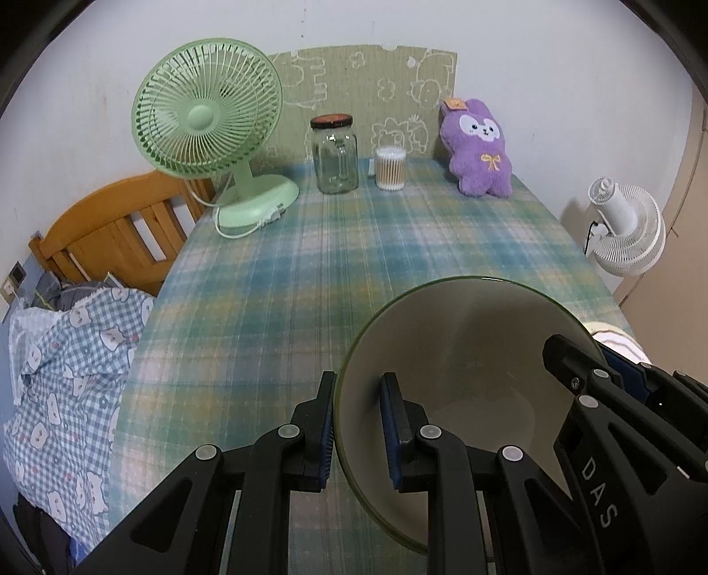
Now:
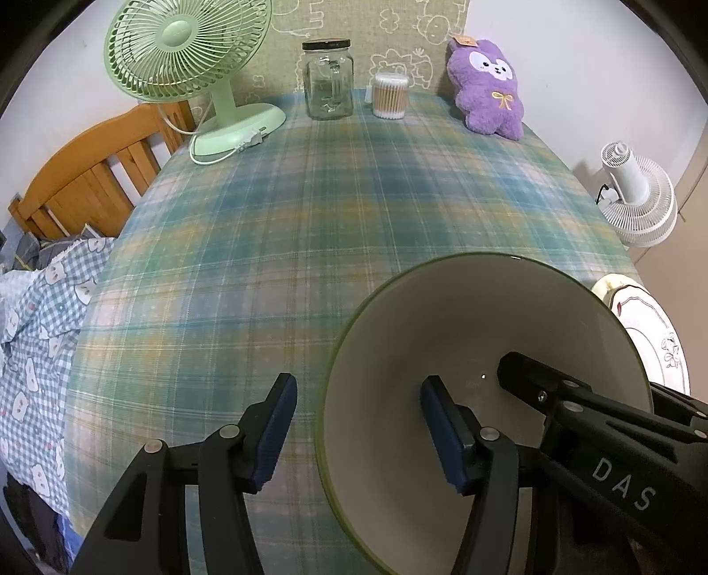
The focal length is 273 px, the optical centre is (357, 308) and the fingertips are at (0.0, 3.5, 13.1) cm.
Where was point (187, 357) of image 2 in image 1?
[235, 411]
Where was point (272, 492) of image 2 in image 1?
[307, 512]
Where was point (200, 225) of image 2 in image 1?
[235, 300]
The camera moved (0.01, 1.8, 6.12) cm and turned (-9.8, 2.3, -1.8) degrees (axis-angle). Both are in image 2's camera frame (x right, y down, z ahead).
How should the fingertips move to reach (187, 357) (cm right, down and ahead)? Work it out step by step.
In image 1: (235, 411)
Lens distortion: too large to triangulate
Estimated depth ~ 17.4 cm
Right of the camera ~ -12.8 cm
Down from the camera ~ 3.7 cm
Offset = (right, down, depth) - fingertips = (-12.8, 3.7, 17.4) - (0.0, 3.5, 13.1) = (-12.8, 0.2, 4.3) cm
Between the fingers? no
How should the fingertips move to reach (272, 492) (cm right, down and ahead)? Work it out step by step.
In image 1: (307, 512)
Lens distortion: too large to triangulate
Estimated depth ~ 13.4 cm
Right of the camera ~ -5.3 cm
Down from the camera ~ 11.4 cm
Offset = (right, down, depth) - fingertips = (-5.3, 11.4, 13.4) - (0.0, 3.5, 13.1) = (-5.3, 7.9, 0.3) cm
Between the fingers? no
